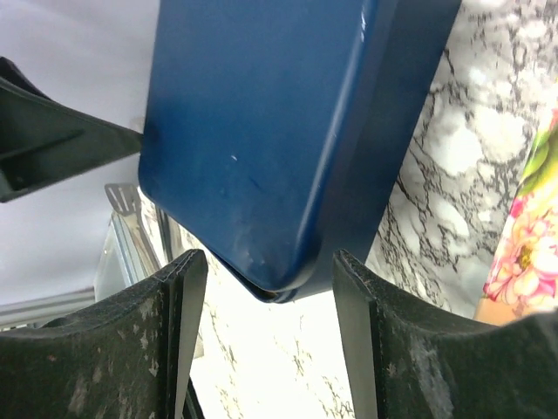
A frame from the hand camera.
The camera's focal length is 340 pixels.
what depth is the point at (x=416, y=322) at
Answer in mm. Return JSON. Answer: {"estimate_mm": 69}
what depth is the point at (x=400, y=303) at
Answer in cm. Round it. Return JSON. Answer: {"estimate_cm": 8}
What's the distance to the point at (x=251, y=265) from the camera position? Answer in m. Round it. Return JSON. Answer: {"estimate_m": 0.17}
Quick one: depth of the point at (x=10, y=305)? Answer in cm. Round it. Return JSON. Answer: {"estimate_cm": 61}
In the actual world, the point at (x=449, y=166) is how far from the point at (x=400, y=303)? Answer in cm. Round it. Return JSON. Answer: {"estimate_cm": 10}
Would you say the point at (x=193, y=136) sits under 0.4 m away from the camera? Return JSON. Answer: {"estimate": true}
